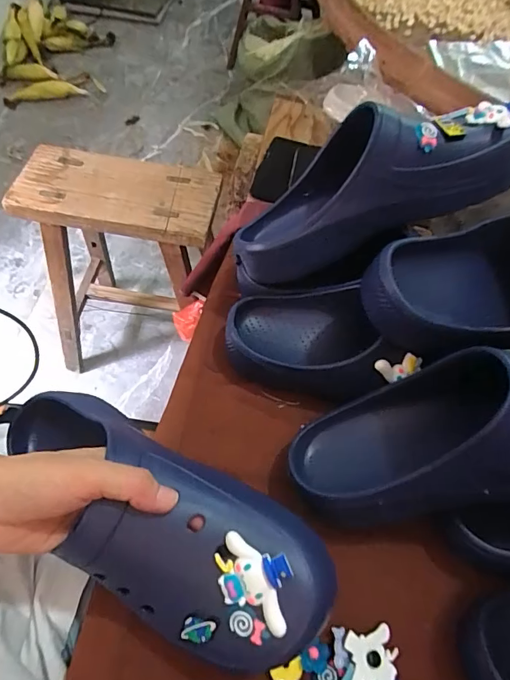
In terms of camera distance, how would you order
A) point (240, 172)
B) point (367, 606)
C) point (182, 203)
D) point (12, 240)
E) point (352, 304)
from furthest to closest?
1. point (12, 240)
2. point (182, 203)
3. point (240, 172)
4. point (352, 304)
5. point (367, 606)

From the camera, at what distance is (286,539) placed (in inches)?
10.30

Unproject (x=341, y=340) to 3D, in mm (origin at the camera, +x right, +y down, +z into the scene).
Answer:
(85, 1, 425)

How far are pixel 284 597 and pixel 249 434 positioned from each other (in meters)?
0.167

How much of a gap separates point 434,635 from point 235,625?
0.613 feet

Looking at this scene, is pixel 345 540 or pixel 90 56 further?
pixel 90 56

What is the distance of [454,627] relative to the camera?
0.333m

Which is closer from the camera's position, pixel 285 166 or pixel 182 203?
pixel 285 166

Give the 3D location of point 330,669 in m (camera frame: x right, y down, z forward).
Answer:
(0.054, 0.237, 0.300)

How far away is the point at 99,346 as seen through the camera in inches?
46.19

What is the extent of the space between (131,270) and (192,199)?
63.4 cm

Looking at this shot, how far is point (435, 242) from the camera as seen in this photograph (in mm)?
353

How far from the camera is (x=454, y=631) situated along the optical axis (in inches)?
13.06

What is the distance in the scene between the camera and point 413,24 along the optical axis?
751 millimetres

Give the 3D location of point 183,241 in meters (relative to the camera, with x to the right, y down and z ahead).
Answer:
(-0.123, -0.169, 0.726)

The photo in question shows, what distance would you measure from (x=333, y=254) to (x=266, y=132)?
13.94 inches

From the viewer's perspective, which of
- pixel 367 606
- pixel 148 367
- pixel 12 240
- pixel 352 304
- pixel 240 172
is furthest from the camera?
pixel 12 240

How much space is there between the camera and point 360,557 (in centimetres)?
34.4

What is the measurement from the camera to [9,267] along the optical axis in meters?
1.302

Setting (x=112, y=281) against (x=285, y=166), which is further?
(x=112, y=281)

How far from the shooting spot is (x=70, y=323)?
0.977 metres

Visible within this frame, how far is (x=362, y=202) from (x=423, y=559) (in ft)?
0.992

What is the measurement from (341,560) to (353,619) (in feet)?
0.135
